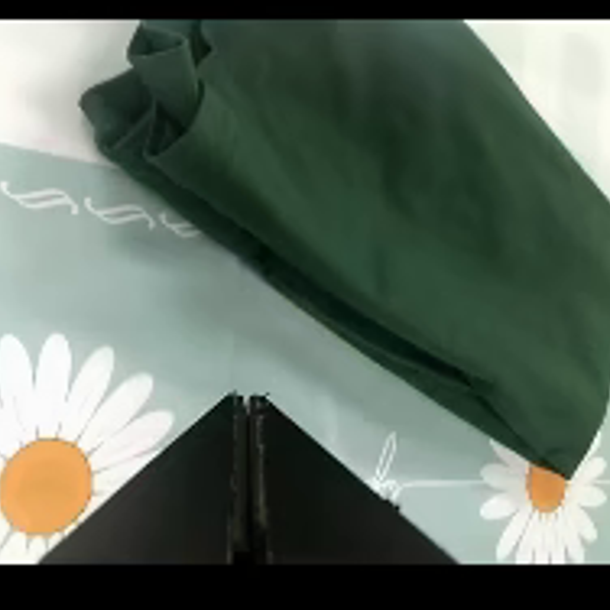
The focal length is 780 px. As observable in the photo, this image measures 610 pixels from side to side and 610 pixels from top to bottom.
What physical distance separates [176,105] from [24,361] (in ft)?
0.405

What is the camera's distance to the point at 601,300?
502 millimetres

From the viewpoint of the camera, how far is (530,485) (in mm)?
479

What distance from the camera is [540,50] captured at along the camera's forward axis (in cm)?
50.2

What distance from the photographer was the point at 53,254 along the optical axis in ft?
1.017

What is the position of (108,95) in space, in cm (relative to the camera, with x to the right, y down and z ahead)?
(-8.3, -8.9, 32.7)

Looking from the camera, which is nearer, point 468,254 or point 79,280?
point 79,280

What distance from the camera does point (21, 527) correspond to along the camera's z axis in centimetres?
29.6

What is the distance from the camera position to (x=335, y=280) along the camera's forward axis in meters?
0.377

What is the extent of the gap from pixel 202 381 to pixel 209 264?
0.174 ft

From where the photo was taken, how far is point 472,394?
436 mm

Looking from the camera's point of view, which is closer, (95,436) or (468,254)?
(95,436)

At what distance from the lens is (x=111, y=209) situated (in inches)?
12.85

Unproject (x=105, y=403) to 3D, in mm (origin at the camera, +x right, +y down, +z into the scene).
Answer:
(-83, 41, 320)

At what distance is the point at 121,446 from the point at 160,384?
0.102 feet

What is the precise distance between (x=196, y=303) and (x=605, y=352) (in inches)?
11.16

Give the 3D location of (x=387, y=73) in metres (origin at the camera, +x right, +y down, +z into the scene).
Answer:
(0.043, -0.121, 0.408)

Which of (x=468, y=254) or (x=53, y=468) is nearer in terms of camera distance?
(x=53, y=468)

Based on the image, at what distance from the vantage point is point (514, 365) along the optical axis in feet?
1.447

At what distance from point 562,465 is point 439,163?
200 mm

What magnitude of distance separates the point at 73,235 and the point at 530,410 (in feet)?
0.896
